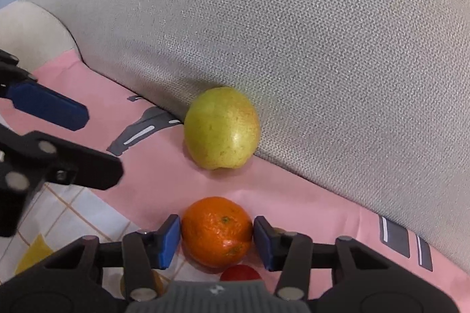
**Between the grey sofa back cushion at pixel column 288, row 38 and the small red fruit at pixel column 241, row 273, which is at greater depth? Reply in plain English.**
That's the grey sofa back cushion.

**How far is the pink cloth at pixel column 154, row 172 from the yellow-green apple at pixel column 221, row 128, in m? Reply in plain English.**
Roughly 0.065 m in a straight line.

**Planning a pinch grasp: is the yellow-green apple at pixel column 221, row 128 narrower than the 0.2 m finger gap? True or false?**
True

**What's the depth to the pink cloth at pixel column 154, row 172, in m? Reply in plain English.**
Estimated at 0.199 m.

